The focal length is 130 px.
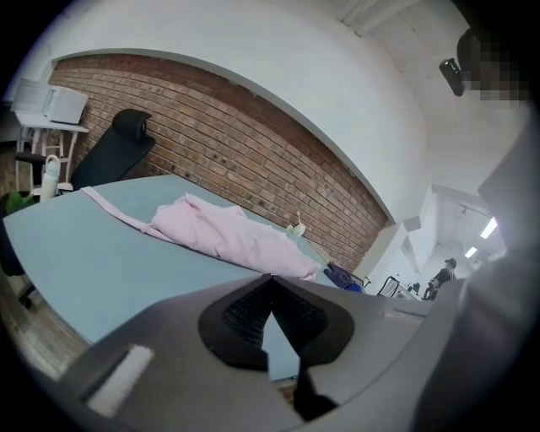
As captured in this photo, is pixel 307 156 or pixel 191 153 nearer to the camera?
pixel 191 153

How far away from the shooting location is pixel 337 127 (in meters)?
0.67

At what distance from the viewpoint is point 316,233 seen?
1.05 m

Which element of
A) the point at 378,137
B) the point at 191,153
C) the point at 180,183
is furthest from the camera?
the point at 378,137

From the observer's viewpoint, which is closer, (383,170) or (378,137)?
(378,137)

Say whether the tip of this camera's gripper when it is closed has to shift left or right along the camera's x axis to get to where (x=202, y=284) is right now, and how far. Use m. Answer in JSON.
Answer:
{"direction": "left", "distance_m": 0.127}

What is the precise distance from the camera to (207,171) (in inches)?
28.14

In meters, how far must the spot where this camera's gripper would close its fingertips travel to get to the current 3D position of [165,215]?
0.27

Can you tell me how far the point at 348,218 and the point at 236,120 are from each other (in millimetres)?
1227

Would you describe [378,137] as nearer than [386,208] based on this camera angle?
Yes

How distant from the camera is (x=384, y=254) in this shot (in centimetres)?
119.5

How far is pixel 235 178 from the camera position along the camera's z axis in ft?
2.52

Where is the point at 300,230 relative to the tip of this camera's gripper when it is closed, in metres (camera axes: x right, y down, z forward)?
(0.214, 0.062, 0.767)

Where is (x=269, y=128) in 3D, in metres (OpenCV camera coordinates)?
(0.002, -0.546, 0.718)

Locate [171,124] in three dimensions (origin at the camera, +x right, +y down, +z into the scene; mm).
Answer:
(-597, -552, 566)

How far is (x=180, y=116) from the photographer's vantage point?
56.8 cm

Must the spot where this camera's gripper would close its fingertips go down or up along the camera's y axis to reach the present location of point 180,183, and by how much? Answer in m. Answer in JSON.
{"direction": "up", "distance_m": 0.217}

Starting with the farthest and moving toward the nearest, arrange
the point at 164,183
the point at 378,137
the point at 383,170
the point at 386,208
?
the point at 386,208, the point at 383,170, the point at 378,137, the point at 164,183

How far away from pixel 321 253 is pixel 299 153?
0.70m

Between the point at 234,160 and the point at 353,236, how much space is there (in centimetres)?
134.2

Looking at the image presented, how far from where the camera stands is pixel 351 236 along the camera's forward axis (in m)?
1.19

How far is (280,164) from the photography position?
80.8 cm

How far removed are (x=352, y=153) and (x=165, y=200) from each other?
1.08m

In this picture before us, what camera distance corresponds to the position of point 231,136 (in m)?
0.68

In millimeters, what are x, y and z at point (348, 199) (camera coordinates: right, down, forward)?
(705, -134, 1031)

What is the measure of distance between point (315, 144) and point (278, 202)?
493 mm

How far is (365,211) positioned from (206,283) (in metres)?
1.47
